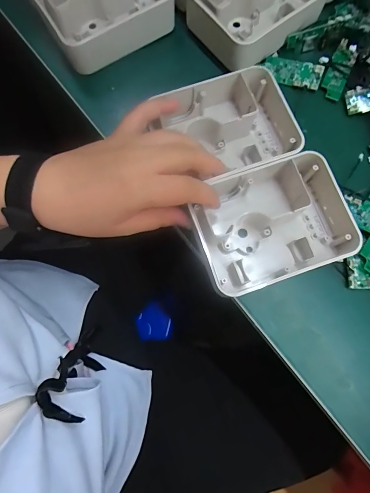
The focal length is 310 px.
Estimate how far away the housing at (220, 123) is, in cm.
30.2
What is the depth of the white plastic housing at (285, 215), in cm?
28.5
